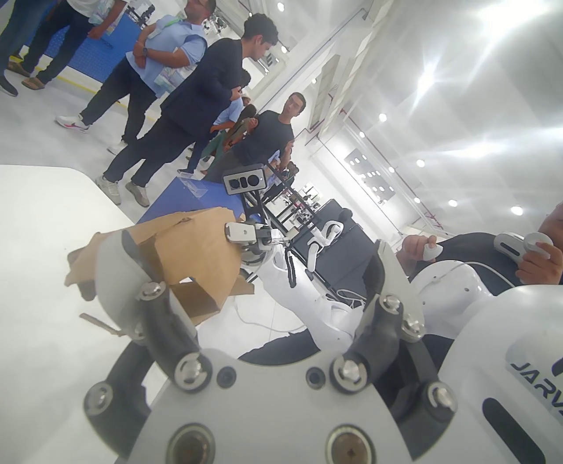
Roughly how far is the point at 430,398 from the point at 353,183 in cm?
710.8

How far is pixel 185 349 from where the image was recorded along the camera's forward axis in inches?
2.62

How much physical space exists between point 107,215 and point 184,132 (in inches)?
49.56

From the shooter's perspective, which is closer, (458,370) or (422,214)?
(458,370)

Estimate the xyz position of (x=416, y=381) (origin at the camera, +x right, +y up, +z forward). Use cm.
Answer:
(4.8, -5.1, 6.7)

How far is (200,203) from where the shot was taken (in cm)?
77.1

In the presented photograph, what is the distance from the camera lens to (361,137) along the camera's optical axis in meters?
6.485

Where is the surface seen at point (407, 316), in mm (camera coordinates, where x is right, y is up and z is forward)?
(52, -33, 79)

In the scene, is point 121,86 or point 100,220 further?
point 121,86

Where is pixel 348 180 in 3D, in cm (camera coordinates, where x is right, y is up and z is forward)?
(235.1, 159.1, 657.5)

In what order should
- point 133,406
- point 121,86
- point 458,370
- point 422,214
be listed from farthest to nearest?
point 422,214
point 121,86
point 458,370
point 133,406

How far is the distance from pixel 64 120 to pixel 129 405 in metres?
2.790

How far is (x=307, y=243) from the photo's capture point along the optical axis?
3627 mm

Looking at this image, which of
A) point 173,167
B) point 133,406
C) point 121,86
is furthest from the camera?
point 173,167

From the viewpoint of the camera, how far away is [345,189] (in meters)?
6.587

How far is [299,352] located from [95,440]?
63.4 cm

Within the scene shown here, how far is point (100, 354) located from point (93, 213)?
37.8 centimetres

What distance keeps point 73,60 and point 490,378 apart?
13.583 ft

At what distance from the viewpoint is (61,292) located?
361mm

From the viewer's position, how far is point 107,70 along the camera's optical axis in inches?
108.74

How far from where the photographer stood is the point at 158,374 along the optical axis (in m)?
0.395

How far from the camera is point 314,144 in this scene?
683.7 cm
